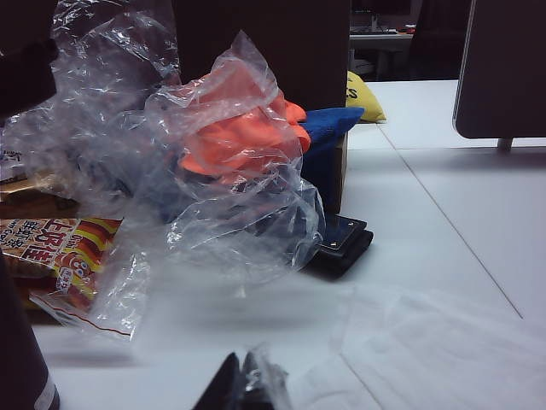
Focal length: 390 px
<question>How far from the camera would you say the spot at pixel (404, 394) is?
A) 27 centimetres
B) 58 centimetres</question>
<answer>A)</answer>
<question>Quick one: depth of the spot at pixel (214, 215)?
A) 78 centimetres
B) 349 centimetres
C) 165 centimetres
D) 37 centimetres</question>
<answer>D)</answer>
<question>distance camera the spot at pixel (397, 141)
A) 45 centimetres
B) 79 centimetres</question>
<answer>B)</answer>
